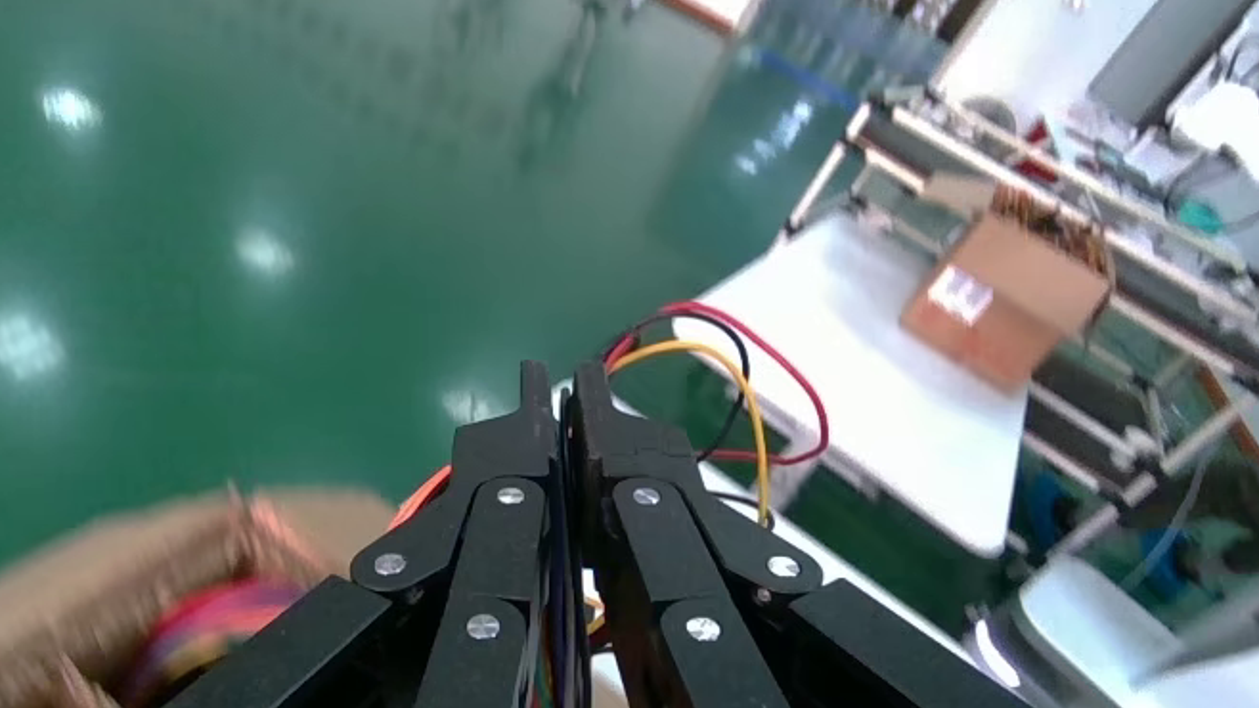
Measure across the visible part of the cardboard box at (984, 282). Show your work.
True size ~ 27.7 cm
Edge pixels: (934, 346), (1027, 229)
Size in pixels = sqrt((1027 - 934)**2 + (346 - 229)**2) = 149 px
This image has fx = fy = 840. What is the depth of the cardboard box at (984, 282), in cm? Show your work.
Distance from the camera = focal length * true size / size in pixels = 840 * 27.7 / 149 = 156.2 cm
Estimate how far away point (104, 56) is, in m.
2.751
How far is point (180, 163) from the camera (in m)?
2.419
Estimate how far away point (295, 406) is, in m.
1.840
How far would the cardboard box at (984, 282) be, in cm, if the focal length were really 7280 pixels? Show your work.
Distance from the camera = focal length * true size / size in pixels = 7280 * 27.7 / 149 = 1353.4 cm
